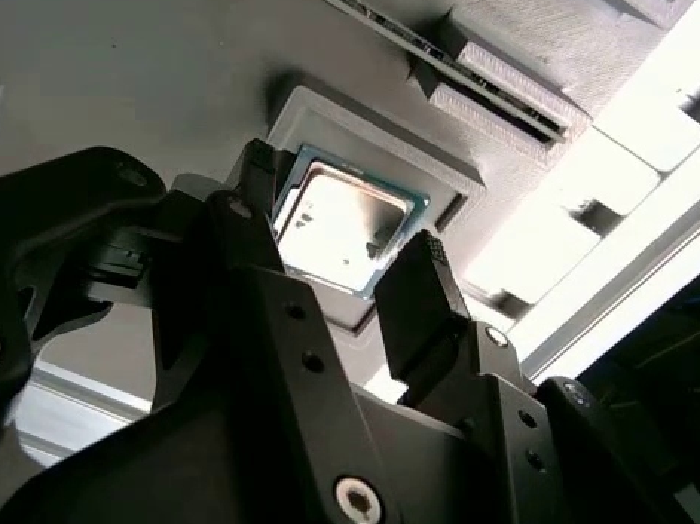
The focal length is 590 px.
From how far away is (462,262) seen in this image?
0.610 ft

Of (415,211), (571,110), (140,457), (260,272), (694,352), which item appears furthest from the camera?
(694,352)

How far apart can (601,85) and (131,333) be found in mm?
160

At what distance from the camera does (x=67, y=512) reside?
54mm

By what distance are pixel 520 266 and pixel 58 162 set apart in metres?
0.146

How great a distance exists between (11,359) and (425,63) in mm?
115

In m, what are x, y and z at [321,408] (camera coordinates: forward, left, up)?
(0.075, 0.004, -0.019)

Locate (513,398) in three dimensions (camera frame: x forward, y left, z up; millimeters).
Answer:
(102, -28, -23)

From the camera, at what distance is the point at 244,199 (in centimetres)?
12.0

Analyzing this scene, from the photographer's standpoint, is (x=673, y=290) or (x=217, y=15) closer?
(x=217, y=15)

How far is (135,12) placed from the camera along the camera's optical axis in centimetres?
14.2

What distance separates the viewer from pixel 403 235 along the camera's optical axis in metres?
0.166

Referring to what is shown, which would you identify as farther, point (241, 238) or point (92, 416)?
point (92, 416)

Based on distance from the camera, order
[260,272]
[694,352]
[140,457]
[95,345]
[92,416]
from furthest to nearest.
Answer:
1. [694,352]
2. [92,416]
3. [95,345]
4. [260,272]
5. [140,457]

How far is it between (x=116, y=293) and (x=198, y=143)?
0.063 metres

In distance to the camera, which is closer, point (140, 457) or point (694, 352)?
point (140, 457)

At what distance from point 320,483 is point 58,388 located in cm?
19.2

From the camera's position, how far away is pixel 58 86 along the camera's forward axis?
0.491 feet

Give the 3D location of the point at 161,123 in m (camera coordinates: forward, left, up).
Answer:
(0.157, 0.051, 0.038)

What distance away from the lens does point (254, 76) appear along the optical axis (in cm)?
15.2

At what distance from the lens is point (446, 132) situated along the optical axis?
16.3 cm

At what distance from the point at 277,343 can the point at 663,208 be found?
0.153 meters

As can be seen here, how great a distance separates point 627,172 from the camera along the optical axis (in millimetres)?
182
